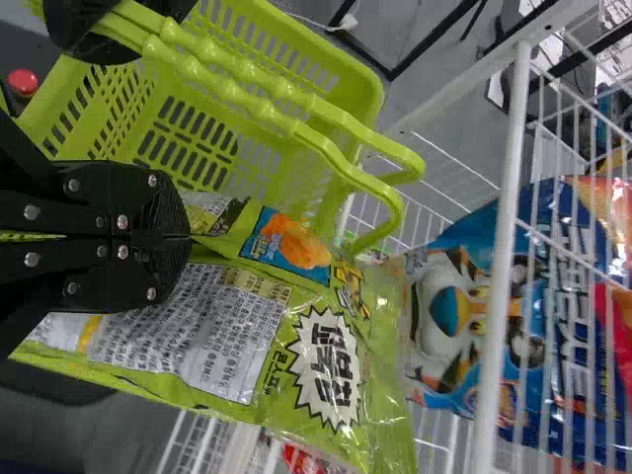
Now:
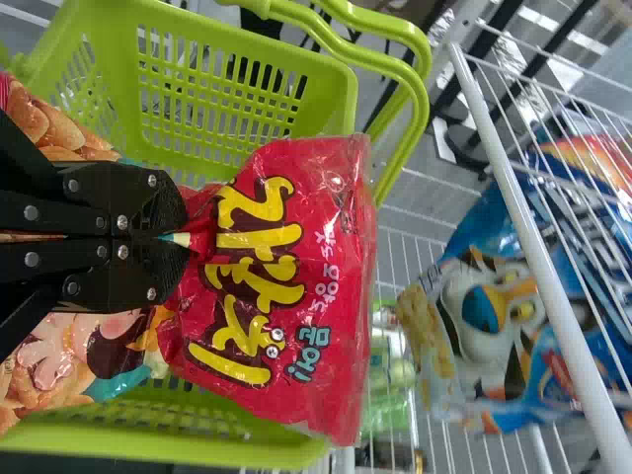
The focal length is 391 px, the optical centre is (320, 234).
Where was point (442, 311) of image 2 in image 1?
[414, 296]
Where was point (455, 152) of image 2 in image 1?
[505, 95]
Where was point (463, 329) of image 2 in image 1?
[425, 319]
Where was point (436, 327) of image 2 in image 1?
[405, 306]
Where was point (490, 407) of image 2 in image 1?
[423, 387]
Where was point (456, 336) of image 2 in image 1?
[417, 323]
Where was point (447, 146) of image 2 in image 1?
[500, 86]
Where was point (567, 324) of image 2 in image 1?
[488, 403]
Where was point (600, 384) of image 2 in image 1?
[489, 462]
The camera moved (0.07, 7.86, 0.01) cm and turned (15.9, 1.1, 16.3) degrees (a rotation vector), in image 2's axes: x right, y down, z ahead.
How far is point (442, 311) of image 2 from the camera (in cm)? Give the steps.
Match in image 1: (414, 296)
Lens distortion: small
Corrected for the turn = (414, 296) rotated by (-15.9, -1.1, -16.3) degrees = (444, 382)
Parallax in y = 382 - 311 = 71 px
Pixels from centre = 382 - 234 = 148 px
Depth = (focal length × move down - pixels from centre × move ahead) / parallax = (391 × 7.86 - 148 × 0.01) / 71 = (3073.26 - 1.48) / 71 = 3071.78 / 71 = 43.3 cm
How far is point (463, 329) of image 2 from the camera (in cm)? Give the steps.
Match in image 1: (425, 319)
Lens distortion: small
Corrected for the turn = (425, 319) rotated by (-15.9, -1.1, -16.3) degrees = (464, 404)
Parallax in y = 404 - 329 = 75 px
Pixels from centre = 404 - 234 = 170 px
Depth = (focal length × move down - pixels from centre × move ahead) / parallax = (391 × 7.86 - 170 × 0.01) / 75 = (3073.26 - 1.7) / 75 = 3071.56 / 75 = 41.0 cm
